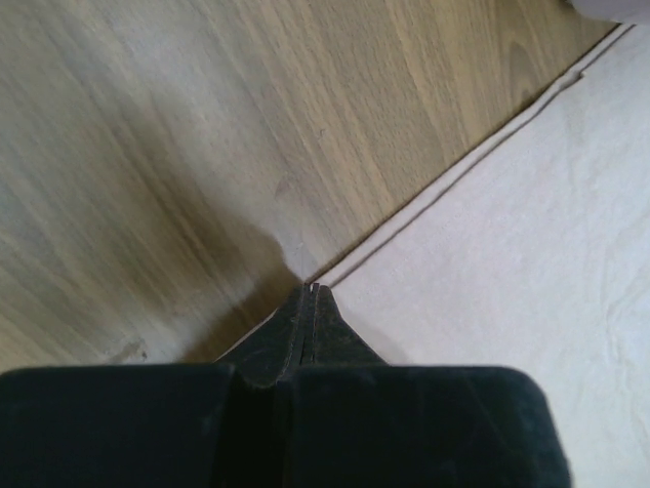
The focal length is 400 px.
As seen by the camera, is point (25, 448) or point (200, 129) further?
point (200, 129)

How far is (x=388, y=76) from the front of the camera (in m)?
0.166

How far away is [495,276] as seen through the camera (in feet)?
0.723

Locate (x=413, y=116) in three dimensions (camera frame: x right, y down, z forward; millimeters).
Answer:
(39, -56, 175)

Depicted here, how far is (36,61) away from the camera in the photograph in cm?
12.0

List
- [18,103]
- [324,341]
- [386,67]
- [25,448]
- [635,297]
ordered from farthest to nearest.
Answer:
[635,297] > [386,67] > [18,103] > [324,341] > [25,448]

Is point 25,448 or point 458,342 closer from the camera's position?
point 25,448

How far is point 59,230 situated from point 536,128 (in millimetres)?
217

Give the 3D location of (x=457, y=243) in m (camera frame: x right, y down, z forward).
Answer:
(0.067, 0.000, 0.203)

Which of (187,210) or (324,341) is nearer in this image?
(324,341)

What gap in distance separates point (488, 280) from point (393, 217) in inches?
2.97

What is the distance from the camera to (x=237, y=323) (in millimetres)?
166

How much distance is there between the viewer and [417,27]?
166 mm

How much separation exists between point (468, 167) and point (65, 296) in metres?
0.178

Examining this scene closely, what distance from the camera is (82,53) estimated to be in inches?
4.86

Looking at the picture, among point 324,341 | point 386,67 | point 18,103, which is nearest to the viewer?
point 324,341

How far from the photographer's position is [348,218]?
0.574 ft

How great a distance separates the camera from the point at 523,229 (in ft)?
0.722

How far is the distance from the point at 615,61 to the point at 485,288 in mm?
143

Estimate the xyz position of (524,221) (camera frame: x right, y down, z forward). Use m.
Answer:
(0.110, -0.012, 0.219)

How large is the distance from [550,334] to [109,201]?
10.17 inches

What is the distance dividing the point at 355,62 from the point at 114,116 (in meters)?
0.091

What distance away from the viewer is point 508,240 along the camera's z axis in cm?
21.7
